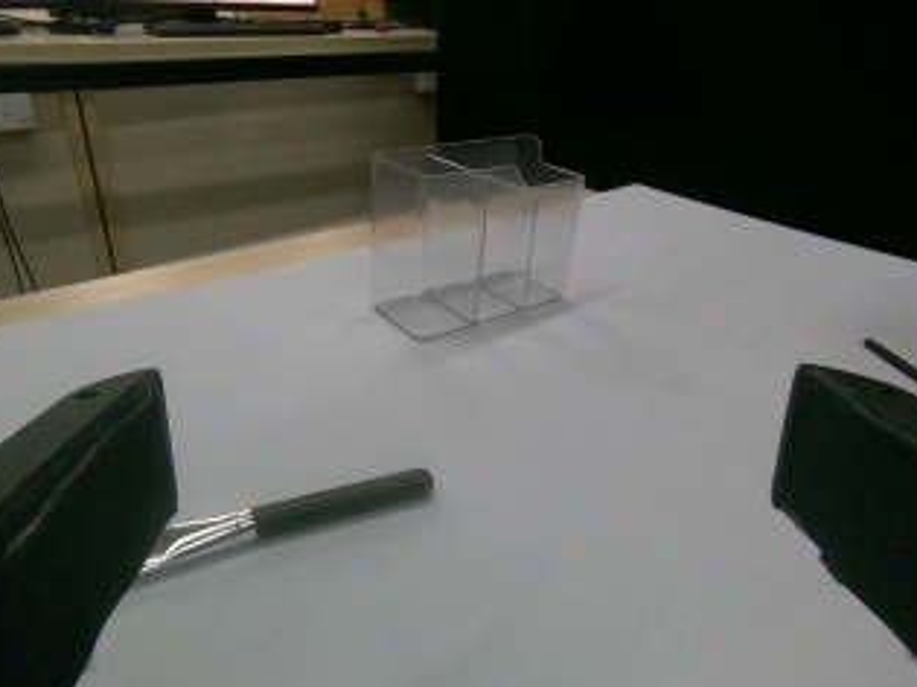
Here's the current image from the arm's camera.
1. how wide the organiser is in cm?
Approximately 13.0 centimetres.
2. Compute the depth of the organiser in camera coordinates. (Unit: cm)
Approximately 35.6 centimetres.
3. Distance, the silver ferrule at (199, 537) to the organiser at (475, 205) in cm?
Approximately 22.5 centimetres.
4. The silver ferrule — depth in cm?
Approximately 23.8 centimetres.
